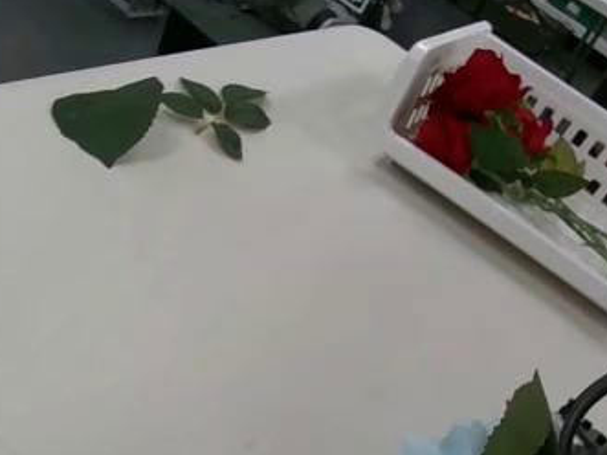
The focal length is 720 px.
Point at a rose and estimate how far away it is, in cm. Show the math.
Position in the image: (442, 136)
Endpoints: (423, 124), (470, 152)
Apparent size = √((470 − 423)² + (152 − 124)²) = 55 px
Real size ≈ 5.6 cm
Depth = focal length × real size / apparent size = 720 × 5.6 / 55 = 73.3 cm
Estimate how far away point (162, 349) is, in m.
0.435
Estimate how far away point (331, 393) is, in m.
0.471
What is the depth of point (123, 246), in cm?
48.6
